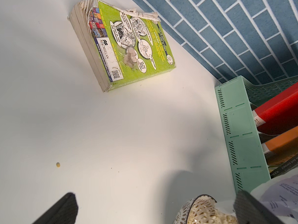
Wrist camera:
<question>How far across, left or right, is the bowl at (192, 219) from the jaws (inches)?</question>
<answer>right by 2.2</answer>
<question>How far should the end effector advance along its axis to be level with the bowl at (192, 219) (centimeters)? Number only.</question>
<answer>8.4</answer>
